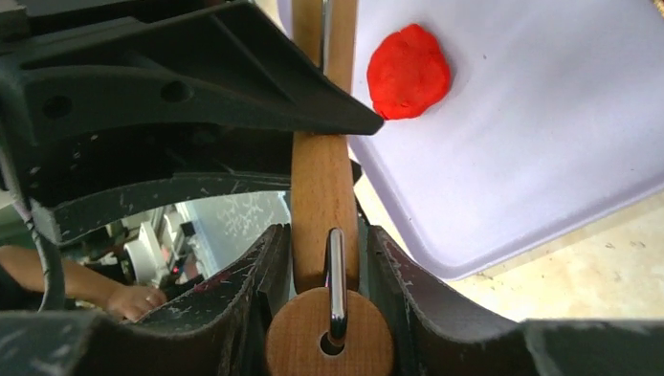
From the viewpoint of this photo, pixel column 570, row 110 is 0.216 m away.
From the viewpoint of this photo, pixel column 325, row 179 is 0.145 m away.
From the viewpoint of this photo, pixel column 542, row 218 is 0.245 m away.
From the viewpoint of this photo, pixel column 655, row 215 is 0.199 m away.
From the viewpoint of this photo, pixel column 177, row 93 is 0.135 m away.
From the viewpoint of this photo, pixel column 88, row 96 is 0.118 m away.
The depth of pixel column 154, row 74 is 0.126 m.
